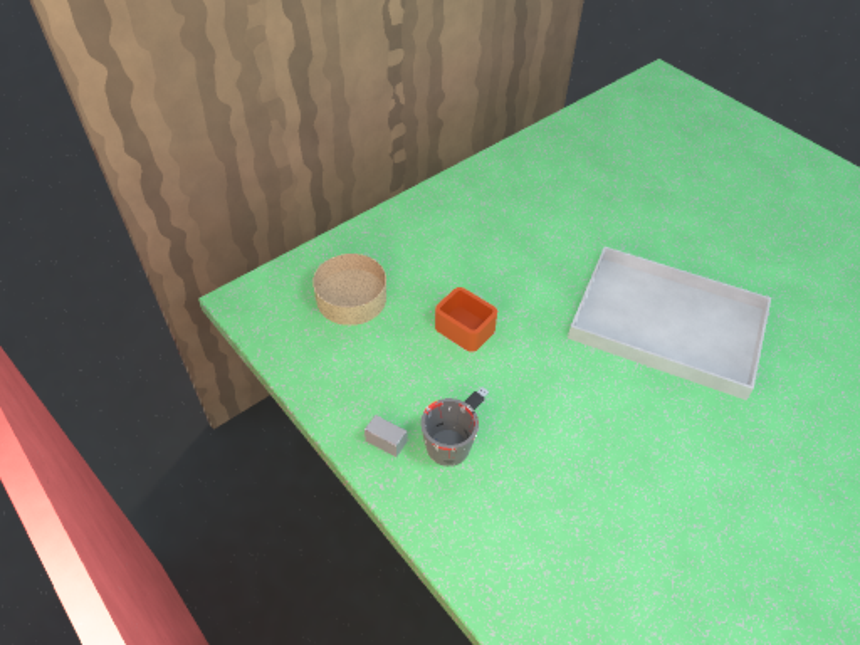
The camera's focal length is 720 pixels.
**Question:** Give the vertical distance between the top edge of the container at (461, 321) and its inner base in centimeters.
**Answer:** about 3 centimeters

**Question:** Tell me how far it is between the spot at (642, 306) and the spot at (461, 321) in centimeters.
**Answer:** about 27 centimeters

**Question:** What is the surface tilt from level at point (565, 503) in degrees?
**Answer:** about 0 degrees

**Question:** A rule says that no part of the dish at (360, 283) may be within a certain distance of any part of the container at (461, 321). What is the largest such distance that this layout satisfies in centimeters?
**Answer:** about 8 centimeters

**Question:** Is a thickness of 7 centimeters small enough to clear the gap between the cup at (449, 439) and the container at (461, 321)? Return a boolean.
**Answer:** true

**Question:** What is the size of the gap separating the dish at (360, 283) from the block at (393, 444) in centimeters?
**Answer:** about 17 centimeters

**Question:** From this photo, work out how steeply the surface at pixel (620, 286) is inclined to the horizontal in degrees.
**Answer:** about 0 degrees

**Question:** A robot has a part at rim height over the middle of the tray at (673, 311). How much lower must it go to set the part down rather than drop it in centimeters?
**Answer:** about 2 centimeters

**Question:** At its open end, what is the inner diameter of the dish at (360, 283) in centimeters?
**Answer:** about 10 centimeters

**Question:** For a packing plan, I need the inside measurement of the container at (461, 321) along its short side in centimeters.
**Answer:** about 5 centimeters

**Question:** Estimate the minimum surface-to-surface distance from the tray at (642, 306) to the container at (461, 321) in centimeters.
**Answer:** about 10 centimeters

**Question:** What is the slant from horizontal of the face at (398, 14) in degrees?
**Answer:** about 90 degrees

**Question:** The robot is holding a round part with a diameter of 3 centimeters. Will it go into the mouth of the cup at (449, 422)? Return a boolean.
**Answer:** true

